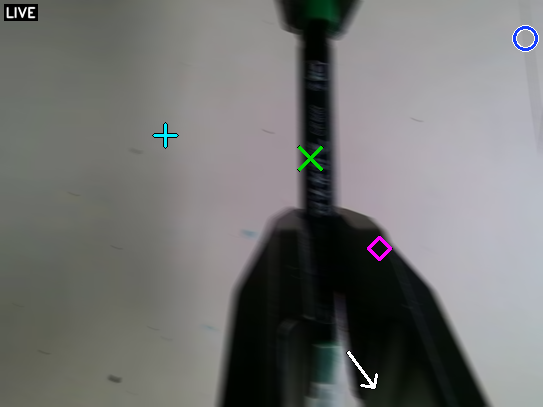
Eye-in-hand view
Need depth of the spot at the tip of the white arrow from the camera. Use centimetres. 6.4 cm
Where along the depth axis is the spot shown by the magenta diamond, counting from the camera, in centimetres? 7.0 cm
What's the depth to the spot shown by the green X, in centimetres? 8.9 cm
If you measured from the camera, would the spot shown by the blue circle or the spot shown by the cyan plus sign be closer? The spot shown by the cyan plus sign
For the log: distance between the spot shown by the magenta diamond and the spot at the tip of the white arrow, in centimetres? 2.7 cm
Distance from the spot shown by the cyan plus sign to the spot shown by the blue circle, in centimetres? 26.7 cm
